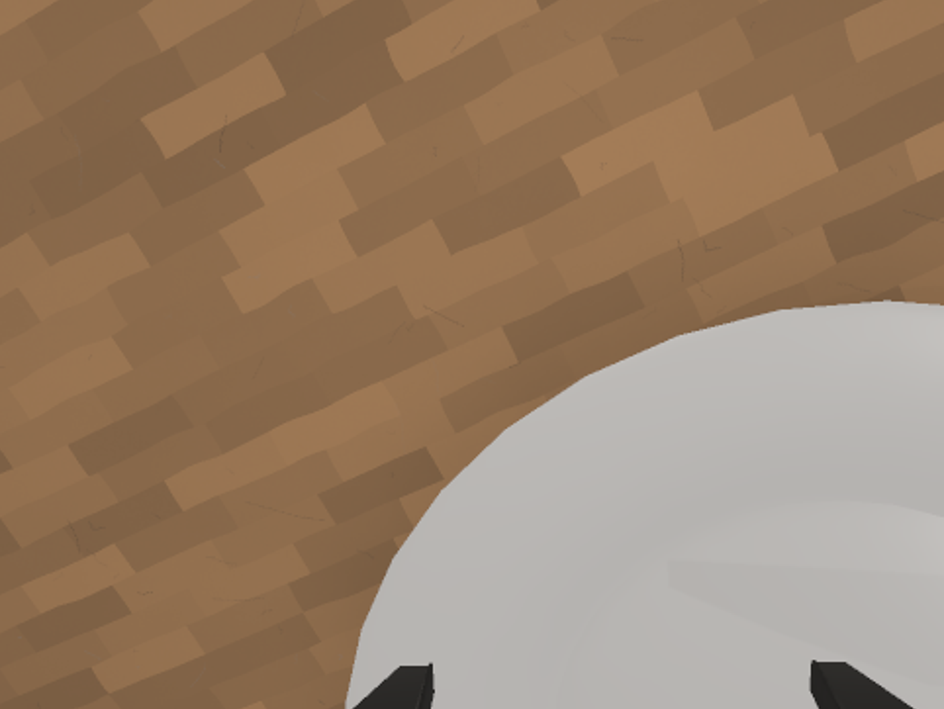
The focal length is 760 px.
Input: Which direction, up or down in its own view, must the hand go to point right at pixel (664, 373)? Answer in a sentence.
Output: Camera frame says up.
Input: What's the forward offset of the plate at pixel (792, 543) from the fingertips along the tool axis? (Unit: centimeters) A rough figure will do. Answer in a sentence.
Output: The plate is 4cm ahead.
Input: In the wrist-mounted camera's frame, is an up or a down shift needed to point at pixel (561, 255)? Answer in a sentence.
Output: Move up in the image.
